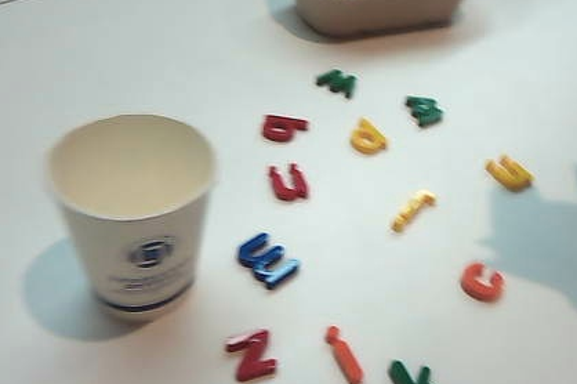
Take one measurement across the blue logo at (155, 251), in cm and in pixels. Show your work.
Actual span ≈ 1.8 cm
Endpoints: (130, 260), (171, 247)
Span in the image = √((171 − 130)² + (260 − 247)²) = 43 px
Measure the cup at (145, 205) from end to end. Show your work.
Actual span ≈ 9.3 cm
Endpoints: (111, 117), (181, 295)
Span in the image = √((181 − 111)² + (295 − 117)²) = 191 px
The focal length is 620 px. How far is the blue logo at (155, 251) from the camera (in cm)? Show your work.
Depth = focal length × actual span ÷ span in the image = 620 × 1.8 ÷ 43 = 26.0 cm
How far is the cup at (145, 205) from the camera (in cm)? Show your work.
Depth = focal length × actual span ÷ span in the image = 620 × 9.3 ÷ 191 = 30.2 cm
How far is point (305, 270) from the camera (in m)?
0.353
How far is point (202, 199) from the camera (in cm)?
27.7
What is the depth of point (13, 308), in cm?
31.4
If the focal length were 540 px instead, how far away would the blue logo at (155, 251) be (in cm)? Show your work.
Depth = focal length × actual span ÷ span in the image = 540 × 1.8 ÷ 43 = 22.6 cm
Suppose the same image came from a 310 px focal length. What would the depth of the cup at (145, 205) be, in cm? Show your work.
Depth = focal length × actual span ÷ span in the image = 310 × 9.3 ÷ 191 = 15.1 cm
